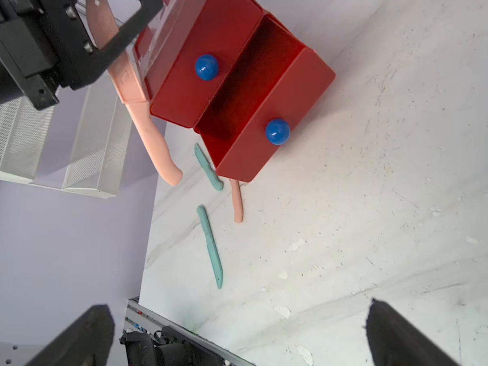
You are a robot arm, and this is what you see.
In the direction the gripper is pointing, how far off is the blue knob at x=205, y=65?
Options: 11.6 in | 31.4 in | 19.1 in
11.6 in
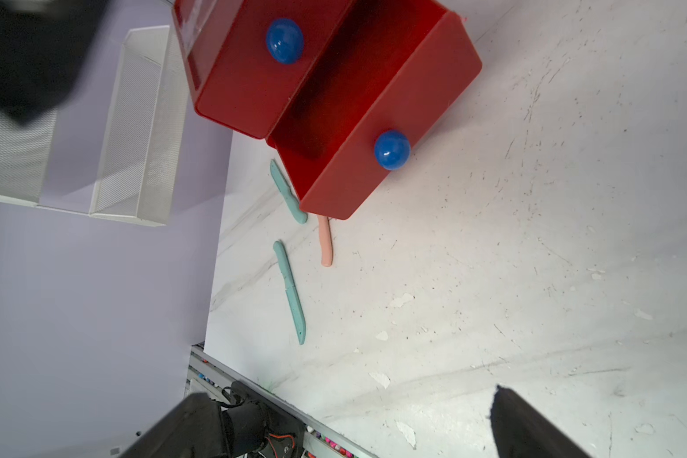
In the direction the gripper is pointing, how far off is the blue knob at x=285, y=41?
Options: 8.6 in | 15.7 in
8.6 in
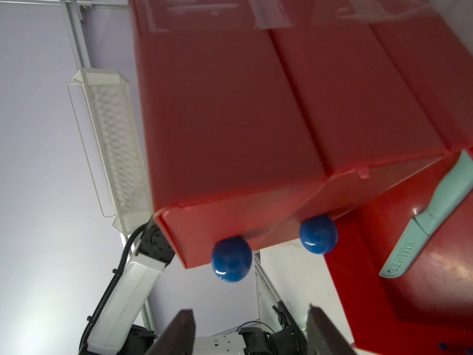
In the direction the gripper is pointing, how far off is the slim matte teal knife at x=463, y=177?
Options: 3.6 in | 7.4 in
3.6 in
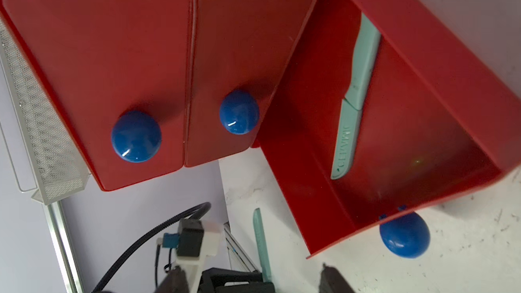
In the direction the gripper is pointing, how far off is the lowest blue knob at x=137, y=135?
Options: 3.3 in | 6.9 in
3.3 in
